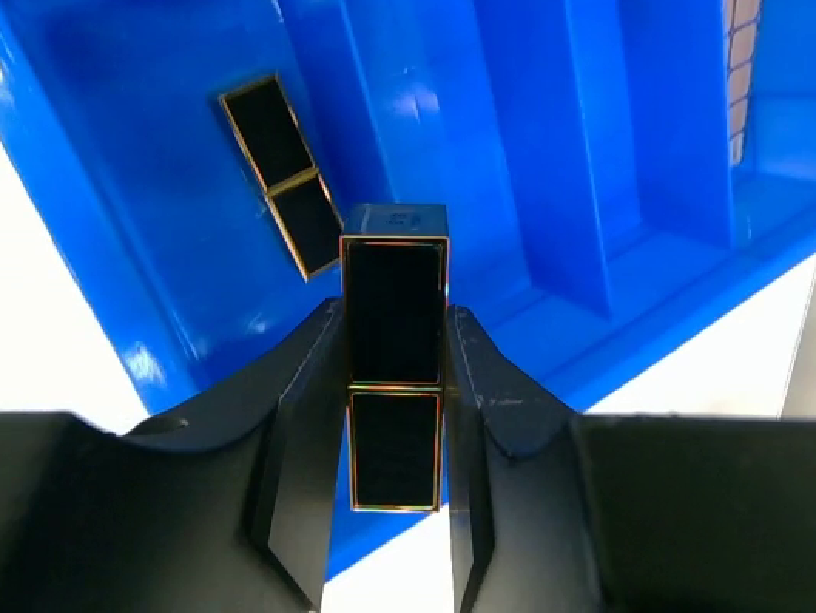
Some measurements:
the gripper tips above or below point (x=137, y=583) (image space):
Above.
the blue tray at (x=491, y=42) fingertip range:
15.2 cm.
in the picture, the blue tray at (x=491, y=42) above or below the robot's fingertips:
Above.
